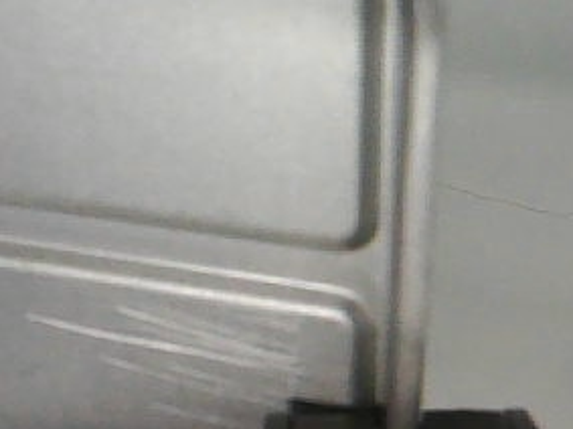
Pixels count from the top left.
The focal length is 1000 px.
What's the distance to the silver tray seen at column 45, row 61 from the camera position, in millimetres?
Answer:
118
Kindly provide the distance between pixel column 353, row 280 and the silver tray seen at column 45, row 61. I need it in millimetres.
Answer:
43
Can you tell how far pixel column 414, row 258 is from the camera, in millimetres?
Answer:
112
